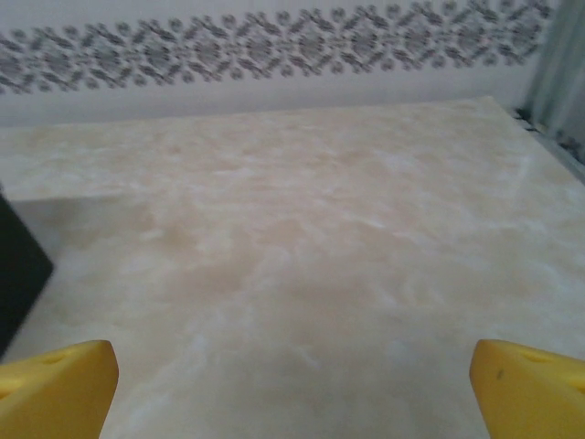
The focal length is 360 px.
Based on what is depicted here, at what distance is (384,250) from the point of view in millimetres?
257

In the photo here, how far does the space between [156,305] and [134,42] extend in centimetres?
32.6

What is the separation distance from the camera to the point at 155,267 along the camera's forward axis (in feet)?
0.84

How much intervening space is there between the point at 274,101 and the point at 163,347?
0.33 m

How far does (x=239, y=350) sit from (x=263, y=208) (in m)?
0.13

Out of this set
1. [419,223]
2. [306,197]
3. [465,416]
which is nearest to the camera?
[465,416]

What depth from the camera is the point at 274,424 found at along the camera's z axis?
0.570ft

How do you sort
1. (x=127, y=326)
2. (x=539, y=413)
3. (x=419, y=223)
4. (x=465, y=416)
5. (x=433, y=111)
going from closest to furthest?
(x=539, y=413), (x=465, y=416), (x=127, y=326), (x=419, y=223), (x=433, y=111)

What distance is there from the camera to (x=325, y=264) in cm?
24.9

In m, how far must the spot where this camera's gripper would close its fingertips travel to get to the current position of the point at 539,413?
0.05

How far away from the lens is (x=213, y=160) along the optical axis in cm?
36.2

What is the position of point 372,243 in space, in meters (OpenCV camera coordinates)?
(0.058, 0.015, 0.262)

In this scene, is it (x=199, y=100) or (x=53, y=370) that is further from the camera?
(x=199, y=100)

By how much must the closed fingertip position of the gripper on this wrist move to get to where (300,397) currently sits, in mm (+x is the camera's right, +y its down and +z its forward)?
(3, 54, 90)

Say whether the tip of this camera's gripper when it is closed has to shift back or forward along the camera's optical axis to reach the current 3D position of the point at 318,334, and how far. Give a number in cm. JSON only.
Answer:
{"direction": "forward", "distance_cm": 11.6}

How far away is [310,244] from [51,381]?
0.671 ft

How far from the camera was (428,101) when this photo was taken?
1.466 ft

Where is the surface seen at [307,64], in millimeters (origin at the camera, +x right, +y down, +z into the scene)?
(18, -187, 421)

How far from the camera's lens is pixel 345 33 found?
40.1cm

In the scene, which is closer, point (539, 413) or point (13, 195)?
point (539, 413)

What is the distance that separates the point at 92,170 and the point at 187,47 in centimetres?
17.6

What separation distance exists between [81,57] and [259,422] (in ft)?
1.45

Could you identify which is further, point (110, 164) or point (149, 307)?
point (110, 164)

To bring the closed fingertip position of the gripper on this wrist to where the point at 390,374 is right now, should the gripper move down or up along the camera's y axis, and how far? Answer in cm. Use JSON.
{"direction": "down", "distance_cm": 4.5}

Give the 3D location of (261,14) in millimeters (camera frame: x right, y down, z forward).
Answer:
(-34, -228, 389)

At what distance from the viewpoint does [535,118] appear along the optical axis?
431 mm

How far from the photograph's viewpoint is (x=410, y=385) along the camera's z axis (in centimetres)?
18.4
